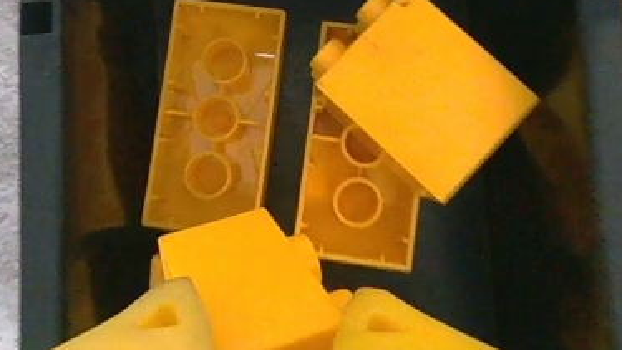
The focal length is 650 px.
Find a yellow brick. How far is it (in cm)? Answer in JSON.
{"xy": [413, 82], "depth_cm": 14.5}
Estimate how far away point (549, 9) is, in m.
0.139
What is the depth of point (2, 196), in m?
0.208
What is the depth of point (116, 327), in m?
0.078
